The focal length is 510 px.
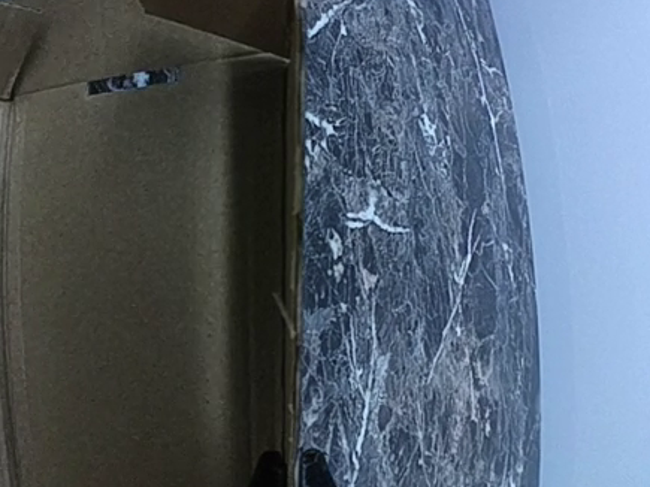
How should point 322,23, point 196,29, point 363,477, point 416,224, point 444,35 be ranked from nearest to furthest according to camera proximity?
point 196,29
point 363,477
point 322,23
point 416,224
point 444,35

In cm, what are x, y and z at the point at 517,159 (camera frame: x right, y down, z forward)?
(22.6, -9.6, 56.4)

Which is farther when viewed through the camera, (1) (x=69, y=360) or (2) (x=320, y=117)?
(2) (x=320, y=117)

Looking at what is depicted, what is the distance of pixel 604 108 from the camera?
538 mm

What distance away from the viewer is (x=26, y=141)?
0.477 feet

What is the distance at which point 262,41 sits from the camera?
5.16 inches

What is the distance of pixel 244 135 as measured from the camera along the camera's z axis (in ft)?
0.443

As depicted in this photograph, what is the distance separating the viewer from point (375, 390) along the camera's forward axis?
296 millimetres

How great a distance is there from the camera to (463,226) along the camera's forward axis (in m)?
0.416

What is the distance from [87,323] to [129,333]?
15mm

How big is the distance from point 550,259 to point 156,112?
54.8 centimetres

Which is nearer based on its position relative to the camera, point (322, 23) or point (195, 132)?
point (195, 132)

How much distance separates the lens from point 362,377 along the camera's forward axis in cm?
28.7

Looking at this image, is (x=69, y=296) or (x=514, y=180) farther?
(x=514, y=180)

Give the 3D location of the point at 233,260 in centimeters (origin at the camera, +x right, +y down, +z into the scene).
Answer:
(-2.4, 0.5, 13.5)

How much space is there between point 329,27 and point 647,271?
45.2cm

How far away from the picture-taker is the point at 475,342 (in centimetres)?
41.1

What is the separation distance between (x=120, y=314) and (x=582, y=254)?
553 mm

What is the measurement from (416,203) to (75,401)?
26.9 cm

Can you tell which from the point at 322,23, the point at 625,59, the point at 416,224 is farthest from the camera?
the point at 625,59

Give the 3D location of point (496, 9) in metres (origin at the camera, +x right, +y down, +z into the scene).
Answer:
(0.238, -0.312, 0.619)

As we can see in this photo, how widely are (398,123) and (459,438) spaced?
0.805 ft

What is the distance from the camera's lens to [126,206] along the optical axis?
140mm
